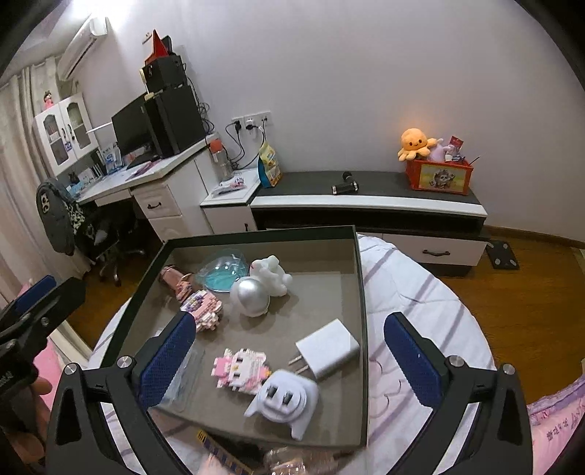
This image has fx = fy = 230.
### distance from camera to point column 244, row 252?
About 30.8 cm.

### distance from camera to point column 367, row 294?
About 25.1 cm.

### distance from camera to point column 123, row 243?
About 160.7 cm.

### distance from camera to point column 433, row 220?
About 88.9 cm.

### distance from camera to point column 103, row 231?
About 129.1 cm.

### distance from camera to point column 141, row 170?
About 103.0 cm.

